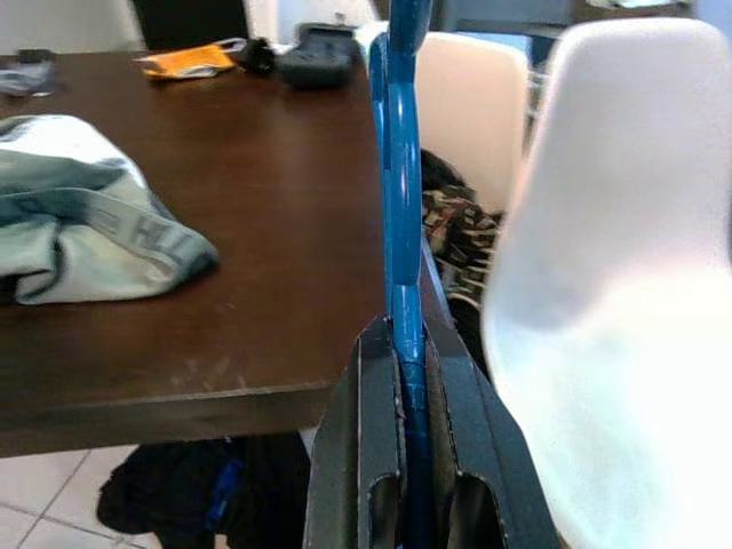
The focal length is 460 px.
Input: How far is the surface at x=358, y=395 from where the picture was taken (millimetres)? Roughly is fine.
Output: 79 mm
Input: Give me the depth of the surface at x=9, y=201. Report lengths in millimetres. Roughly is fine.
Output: 343 mm
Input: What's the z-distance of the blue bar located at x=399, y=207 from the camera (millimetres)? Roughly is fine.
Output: 97 mm
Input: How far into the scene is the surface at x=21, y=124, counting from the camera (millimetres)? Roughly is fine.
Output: 413 mm
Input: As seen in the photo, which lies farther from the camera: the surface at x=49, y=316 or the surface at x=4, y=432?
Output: The surface at x=49, y=316
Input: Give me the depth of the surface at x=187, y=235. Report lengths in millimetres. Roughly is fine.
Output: 334 mm
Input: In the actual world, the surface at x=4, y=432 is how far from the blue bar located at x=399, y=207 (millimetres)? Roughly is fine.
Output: 289 mm
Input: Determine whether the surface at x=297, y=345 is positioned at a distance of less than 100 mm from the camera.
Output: No
